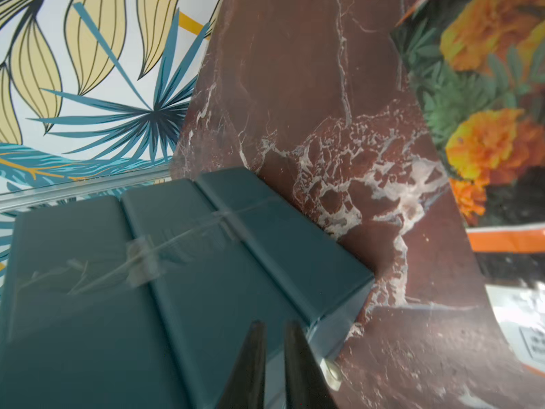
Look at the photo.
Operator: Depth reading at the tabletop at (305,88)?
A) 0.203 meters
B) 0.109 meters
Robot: A
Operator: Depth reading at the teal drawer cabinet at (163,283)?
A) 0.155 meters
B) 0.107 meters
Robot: A
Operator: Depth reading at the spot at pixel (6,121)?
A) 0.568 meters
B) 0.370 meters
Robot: B
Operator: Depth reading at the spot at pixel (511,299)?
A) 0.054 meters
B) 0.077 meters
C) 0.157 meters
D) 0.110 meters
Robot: D
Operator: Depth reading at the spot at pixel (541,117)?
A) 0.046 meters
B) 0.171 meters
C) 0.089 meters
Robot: C
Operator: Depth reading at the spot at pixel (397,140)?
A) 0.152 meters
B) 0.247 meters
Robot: A
